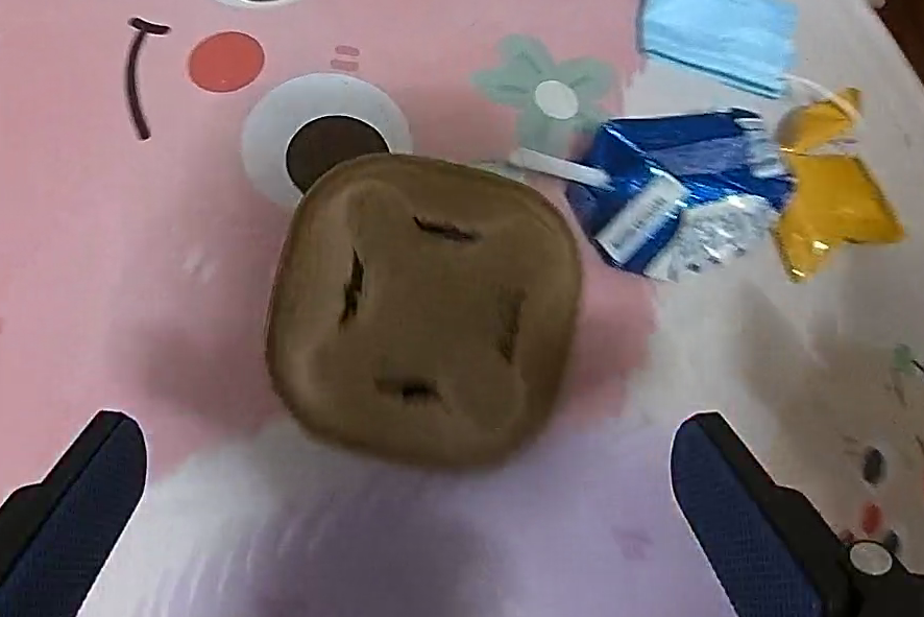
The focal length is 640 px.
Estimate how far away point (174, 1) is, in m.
0.274
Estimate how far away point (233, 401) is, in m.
0.211
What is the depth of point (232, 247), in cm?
23.2
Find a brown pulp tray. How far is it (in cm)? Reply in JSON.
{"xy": [423, 305], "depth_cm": 17.5}
